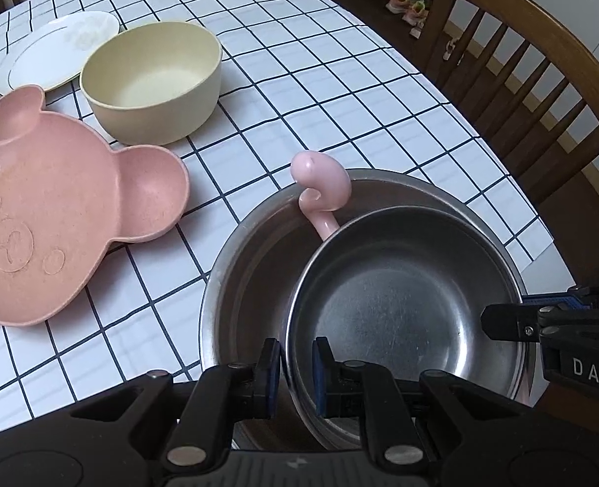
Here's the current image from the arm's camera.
the pink bear-shaped plate at 43,205 distance from viewpoint: 23.9 cm
camera depth of the larger steel bowl at 246,269: 18.6 cm
the small steel bowl at 404,304 compared to the cream bowl at 151,82, nearer: the small steel bowl
depth of pixel 562,234: 124.8 cm
